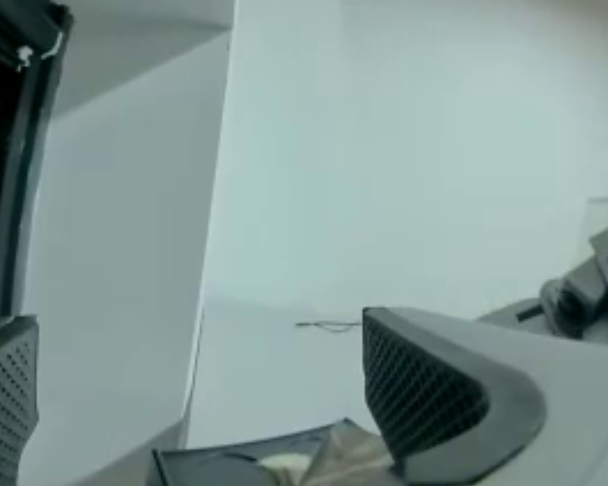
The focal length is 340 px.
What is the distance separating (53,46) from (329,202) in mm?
921

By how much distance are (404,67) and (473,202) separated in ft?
2.03

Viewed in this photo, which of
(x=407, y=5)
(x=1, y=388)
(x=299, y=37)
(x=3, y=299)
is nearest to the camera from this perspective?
(x=1, y=388)

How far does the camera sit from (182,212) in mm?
472

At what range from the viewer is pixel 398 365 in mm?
87

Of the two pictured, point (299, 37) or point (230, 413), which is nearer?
point (230, 413)

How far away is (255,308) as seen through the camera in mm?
1082

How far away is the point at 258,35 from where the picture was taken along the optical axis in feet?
3.32

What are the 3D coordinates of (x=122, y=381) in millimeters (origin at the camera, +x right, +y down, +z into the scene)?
(-254, 225, 484)

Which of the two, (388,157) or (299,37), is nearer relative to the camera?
(299,37)

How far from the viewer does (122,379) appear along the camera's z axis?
1.588ft

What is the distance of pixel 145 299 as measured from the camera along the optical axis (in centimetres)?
47.6

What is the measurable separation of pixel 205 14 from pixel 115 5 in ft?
0.46

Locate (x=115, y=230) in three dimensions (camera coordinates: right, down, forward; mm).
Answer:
(-265, -7, 454)

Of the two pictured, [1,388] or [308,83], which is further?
[308,83]

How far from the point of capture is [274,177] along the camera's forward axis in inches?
42.86

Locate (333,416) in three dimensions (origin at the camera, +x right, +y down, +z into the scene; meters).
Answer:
(0.058, 0.286, 0.597)

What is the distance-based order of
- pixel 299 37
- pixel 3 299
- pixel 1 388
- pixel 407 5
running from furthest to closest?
pixel 407 5 → pixel 299 37 → pixel 3 299 → pixel 1 388

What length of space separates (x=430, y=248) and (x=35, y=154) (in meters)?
1.36

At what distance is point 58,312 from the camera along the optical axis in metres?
0.45

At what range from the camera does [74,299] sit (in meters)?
0.45

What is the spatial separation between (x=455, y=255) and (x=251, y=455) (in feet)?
4.18

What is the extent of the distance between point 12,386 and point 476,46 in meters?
1.83
